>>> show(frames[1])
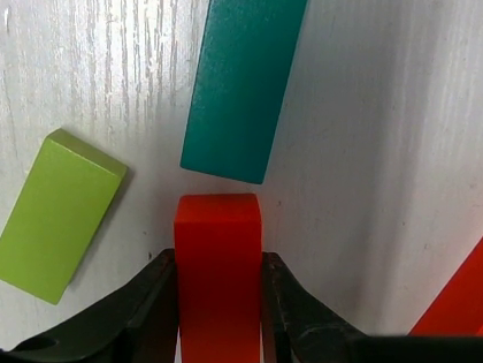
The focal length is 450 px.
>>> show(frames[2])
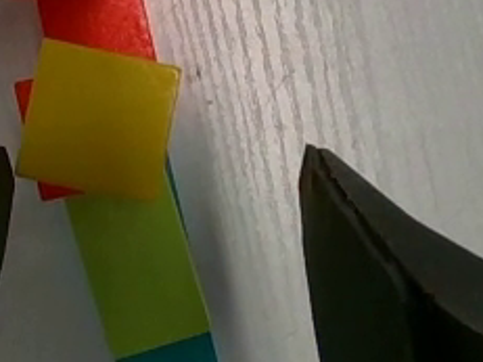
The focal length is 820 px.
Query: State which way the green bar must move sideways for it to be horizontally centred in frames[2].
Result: right
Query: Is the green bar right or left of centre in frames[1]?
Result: left
